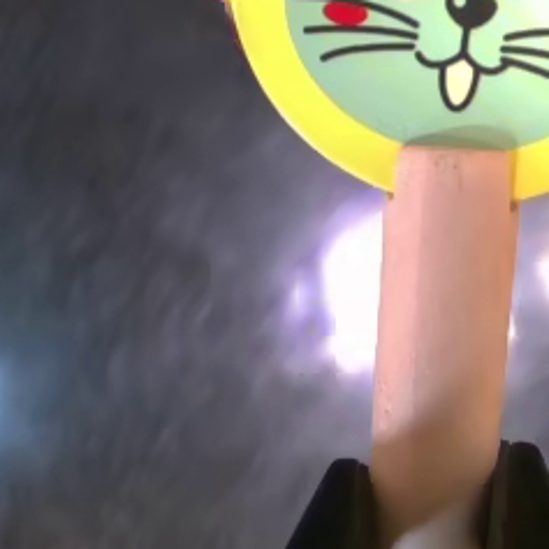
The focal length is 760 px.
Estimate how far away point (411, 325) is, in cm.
7.8
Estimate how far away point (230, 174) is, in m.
0.25
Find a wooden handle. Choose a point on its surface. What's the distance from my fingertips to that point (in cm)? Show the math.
Where the fingertips would meet: at (371, 474), depth: about 9.9 cm
Wooden handle: at (452, 209), depth: about 7.5 cm
Ahead = object depth - fingertip depth = 7.5 - 9.9 = -2.4 cm
Right of the fingertips: about 0.8 cm
Down from the fingertips: about -3.4 cm
Straight-line distance = sqrt(ahead^2 + right^2 + down^2) = sqrt((-2.4)^2 + 0.8^2 + (-3.4)^2) = 4.2 cm
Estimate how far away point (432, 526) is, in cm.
7.8
